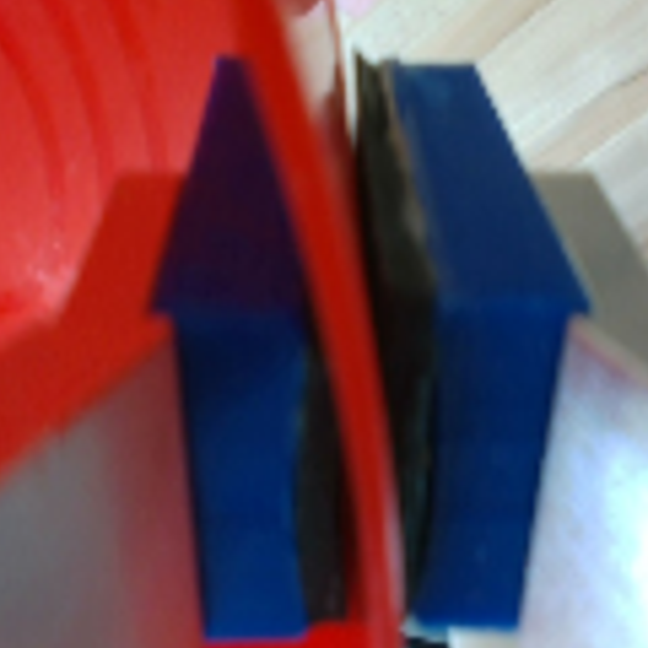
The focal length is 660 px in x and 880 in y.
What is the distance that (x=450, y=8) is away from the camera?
52.0 cm

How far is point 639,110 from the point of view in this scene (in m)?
0.545

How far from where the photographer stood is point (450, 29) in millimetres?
524

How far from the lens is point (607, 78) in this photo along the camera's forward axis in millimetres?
538

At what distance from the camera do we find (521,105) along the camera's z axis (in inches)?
21.59
